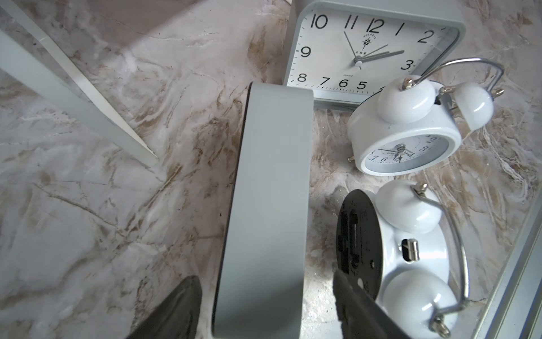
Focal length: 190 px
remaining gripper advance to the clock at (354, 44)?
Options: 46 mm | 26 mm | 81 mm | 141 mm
141 mm
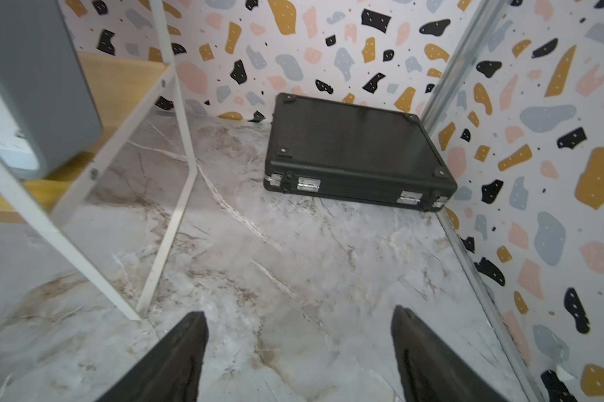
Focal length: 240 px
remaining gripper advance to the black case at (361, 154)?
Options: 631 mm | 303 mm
303 mm
